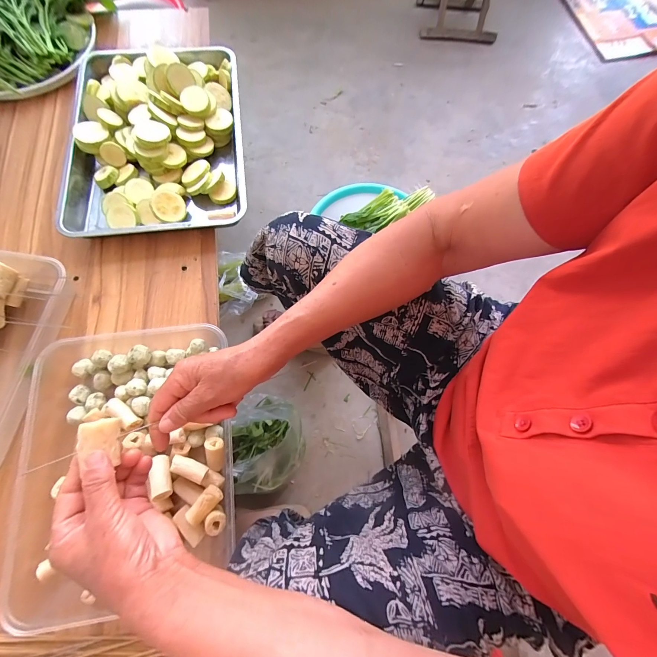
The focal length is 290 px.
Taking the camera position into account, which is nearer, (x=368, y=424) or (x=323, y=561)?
(x=323, y=561)

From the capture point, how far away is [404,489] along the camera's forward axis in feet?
1.33

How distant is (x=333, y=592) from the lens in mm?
266

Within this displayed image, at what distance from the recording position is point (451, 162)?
1.03 metres

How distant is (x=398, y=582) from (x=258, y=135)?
1.20m

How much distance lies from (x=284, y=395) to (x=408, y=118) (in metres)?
1.10

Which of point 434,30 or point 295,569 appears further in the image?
point 434,30

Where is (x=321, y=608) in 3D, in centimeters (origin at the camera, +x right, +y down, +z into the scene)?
(-0.6, 22.5, 23.6)

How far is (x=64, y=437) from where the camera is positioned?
0.45 meters

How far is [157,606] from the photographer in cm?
20.9

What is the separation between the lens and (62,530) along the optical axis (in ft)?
0.77

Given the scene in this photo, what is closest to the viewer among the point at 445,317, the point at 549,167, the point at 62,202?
the point at 549,167

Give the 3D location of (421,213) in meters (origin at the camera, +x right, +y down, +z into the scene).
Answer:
(0.096, -0.119, 0.304)

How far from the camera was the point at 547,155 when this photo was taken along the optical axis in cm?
22.2

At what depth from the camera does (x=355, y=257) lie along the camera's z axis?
31.3cm

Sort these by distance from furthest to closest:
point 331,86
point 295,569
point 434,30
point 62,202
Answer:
point 434,30 → point 331,86 → point 62,202 → point 295,569

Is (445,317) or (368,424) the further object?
(368,424)

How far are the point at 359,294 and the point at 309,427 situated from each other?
21.20 inches

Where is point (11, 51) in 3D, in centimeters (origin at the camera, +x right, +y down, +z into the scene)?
(-65.6, -57.2, 60.5)

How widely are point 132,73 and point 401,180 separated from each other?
765 mm

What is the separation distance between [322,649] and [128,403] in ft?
1.30

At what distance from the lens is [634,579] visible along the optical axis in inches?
5.73

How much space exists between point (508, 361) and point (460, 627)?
0.829ft
